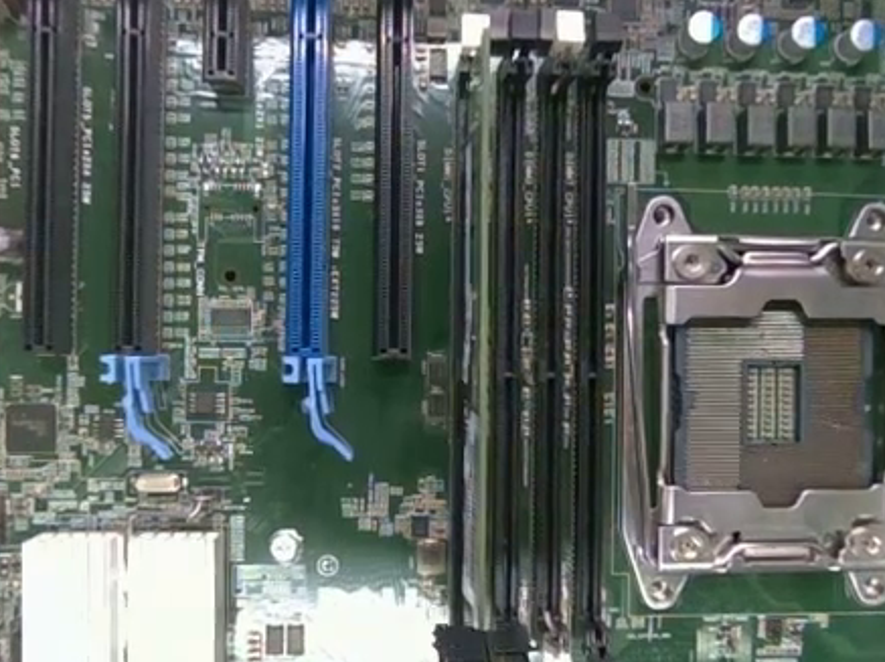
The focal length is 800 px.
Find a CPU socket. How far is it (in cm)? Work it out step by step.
Pixel: (774, 420)
Endpoints: (780, 237), (780, 571)
Apparent size = 571 - 237 = 334 px
True size ≈ 8.4 cm
Depth = focal length * true size / apparent size = 800 * 8.4 / 334 = 20.1 cm
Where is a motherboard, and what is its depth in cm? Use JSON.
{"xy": [566, 252], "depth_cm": 19.9}
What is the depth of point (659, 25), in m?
0.20
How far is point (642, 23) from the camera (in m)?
0.20
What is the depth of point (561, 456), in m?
0.20
